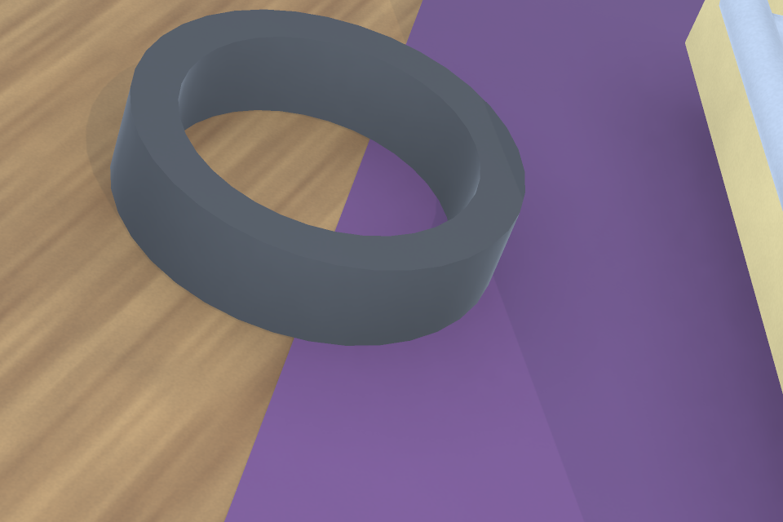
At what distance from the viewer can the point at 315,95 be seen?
20.12 inches

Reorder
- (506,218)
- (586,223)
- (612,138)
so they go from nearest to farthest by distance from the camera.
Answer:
(506,218)
(586,223)
(612,138)

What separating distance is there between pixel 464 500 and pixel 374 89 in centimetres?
12.9

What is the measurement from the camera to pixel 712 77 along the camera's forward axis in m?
0.54

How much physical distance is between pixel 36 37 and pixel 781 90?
0.660 ft

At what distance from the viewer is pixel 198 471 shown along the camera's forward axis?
41.0 centimetres

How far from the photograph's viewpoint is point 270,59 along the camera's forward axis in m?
0.50

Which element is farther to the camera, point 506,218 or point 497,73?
point 497,73

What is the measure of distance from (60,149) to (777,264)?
6.99 inches

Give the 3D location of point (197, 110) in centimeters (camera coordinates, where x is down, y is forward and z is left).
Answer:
(-3.8, 49.5, 4.9)

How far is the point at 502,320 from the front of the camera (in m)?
0.47

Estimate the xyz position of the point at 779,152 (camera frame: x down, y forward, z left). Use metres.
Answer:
(-0.022, 0.399, -0.080)

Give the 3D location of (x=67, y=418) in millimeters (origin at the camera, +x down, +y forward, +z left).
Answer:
(33, 410, 68)

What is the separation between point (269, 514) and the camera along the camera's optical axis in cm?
40.5

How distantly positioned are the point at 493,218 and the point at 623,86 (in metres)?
0.12

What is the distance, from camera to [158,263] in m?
0.45

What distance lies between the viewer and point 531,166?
0.53 m

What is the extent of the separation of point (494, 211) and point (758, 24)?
0.256 feet

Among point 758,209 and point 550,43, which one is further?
point 550,43

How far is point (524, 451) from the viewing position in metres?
0.44

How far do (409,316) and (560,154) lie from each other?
103mm

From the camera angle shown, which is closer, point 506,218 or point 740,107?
point 506,218

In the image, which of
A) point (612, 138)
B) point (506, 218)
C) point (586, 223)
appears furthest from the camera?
point (612, 138)
